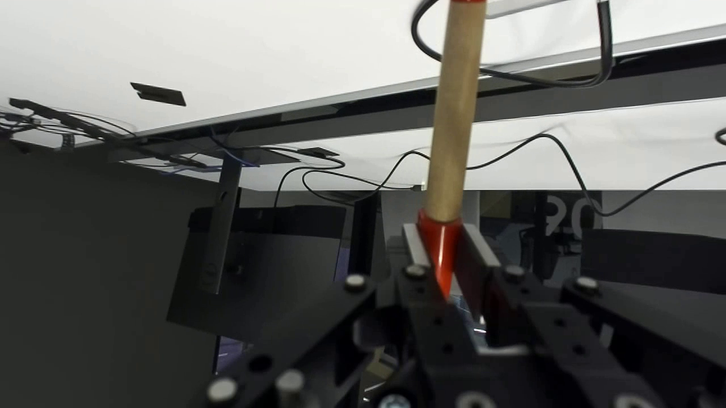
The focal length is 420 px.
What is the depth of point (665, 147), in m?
0.705
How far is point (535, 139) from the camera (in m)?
0.727
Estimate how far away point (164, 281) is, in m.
1.652
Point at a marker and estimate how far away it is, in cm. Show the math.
Position in the image: (456, 114)
Edges: (431, 144), (468, 150)
Size in the image = √((468 - 431)² + (150 - 144)²) = 37 px
Actual size ≈ 1.4 cm
Depth = focal length × actual size / size in the image = 420 × 1.4 / 37 = 15.9 cm
